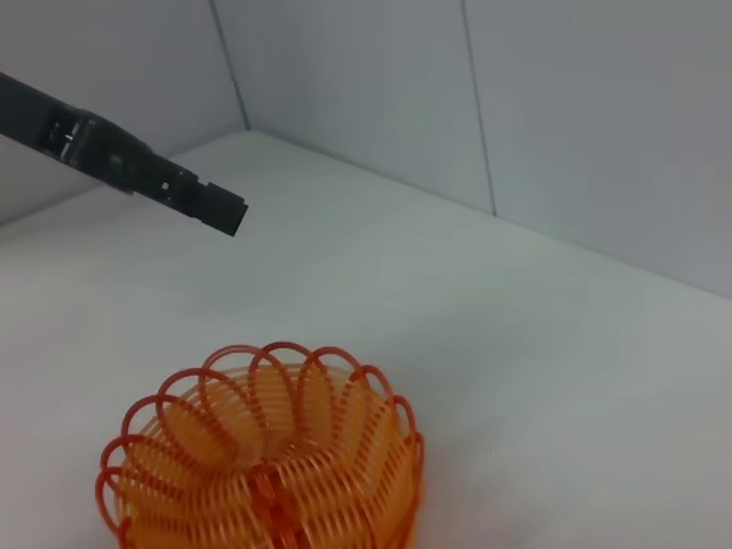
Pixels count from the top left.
What's the camera's distance to pixel (513,429)?
a) 65 inches
b) 18 inches
c) 27 inches
d) 42 inches
b
What's the depth to pixel (729,493)?
a) 33 inches
b) 15 inches
b
how far between pixel (513,429) and pixel (495,548)
a) 2 inches
b) 8 inches
c) 3 inches
d) 5 inches
c
